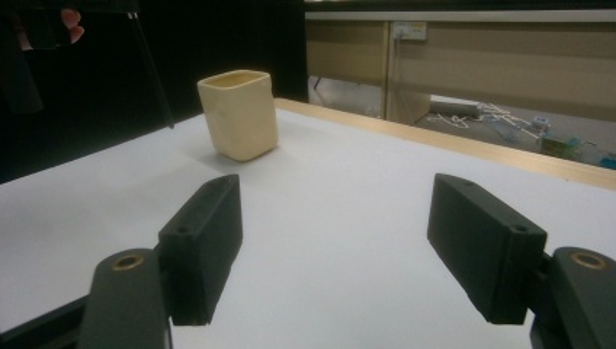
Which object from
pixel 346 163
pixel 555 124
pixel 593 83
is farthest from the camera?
pixel 555 124

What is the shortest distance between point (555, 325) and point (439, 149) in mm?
404

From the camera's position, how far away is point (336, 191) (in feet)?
1.204

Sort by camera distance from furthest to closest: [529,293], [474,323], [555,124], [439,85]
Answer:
[555,124] → [439,85] → [474,323] → [529,293]

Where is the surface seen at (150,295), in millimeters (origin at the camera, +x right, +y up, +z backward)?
(-27, -21, -55)

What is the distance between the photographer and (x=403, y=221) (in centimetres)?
31.3

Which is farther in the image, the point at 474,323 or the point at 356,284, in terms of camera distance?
the point at 356,284

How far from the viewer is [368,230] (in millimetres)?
305

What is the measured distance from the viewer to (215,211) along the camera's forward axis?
0.262 ft

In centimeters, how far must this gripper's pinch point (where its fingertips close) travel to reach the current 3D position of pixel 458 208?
4.1

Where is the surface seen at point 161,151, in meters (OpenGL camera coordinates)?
(-0.224, 0.035, -0.486)

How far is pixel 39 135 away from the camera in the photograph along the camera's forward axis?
0.597 meters

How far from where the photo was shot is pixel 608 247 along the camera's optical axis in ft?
0.866

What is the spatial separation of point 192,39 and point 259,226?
0.698 m

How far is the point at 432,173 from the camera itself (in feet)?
1.255

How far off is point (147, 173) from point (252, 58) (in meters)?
0.732

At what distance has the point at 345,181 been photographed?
38.4 centimetres

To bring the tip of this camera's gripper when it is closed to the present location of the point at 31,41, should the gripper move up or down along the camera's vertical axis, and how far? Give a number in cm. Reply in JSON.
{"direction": "up", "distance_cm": 11.7}

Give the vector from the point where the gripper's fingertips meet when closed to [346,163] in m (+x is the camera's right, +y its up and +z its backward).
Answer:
(0.043, 0.021, -0.308)

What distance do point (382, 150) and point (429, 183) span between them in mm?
97

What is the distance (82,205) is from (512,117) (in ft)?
7.427

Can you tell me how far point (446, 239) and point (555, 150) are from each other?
1893 mm

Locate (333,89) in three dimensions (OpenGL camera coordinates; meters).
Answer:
(0.213, 0.693, -2.571)

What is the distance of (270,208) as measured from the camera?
34.6 cm

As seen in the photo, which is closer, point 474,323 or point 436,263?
point 474,323

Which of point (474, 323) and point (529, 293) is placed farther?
point (474, 323)

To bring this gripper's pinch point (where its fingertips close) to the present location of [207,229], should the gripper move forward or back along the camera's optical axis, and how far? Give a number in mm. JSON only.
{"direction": "back", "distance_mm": 39}
